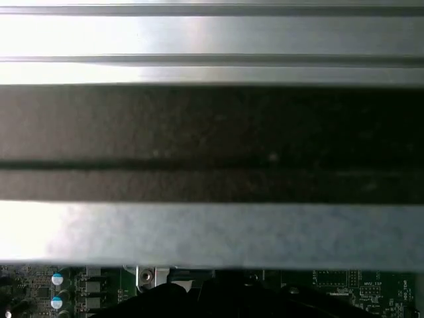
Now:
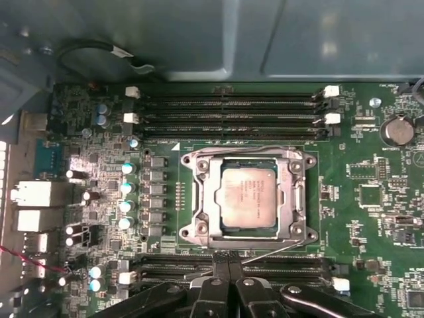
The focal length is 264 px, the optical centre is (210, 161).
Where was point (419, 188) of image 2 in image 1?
[393, 297]
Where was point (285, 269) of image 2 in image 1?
out of view
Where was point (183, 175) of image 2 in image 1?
[125, 281]
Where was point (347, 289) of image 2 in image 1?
out of view
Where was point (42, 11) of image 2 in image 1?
out of view
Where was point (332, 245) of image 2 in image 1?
out of view
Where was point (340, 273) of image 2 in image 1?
out of view
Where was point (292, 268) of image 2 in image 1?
out of view
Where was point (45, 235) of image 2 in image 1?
out of view
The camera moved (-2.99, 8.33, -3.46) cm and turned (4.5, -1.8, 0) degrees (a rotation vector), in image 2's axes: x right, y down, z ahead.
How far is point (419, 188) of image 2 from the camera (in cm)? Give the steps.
Match in image 1: (393, 297)
Lens distortion: small
With the camera's turn undone = (393, 297) rotated by (-4.5, 1.8, 0) degrees = (414, 328)
Shift in y = 328 - 188 = 140 px
Pixels from centre = 328 - 161 = 167 px
Depth = (focal length × move down - pixels from centre × move ahead) / shift = (264 × 8.33 - 167 × (-3.46)) / 140 = (2199.12 - (-577.82)) / 140 = 2776.94 / 140 = 19.8 cm
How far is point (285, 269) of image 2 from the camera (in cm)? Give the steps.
Match in image 1: out of view, so can't triangulate
Depth by eye ≈ 19.0 cm
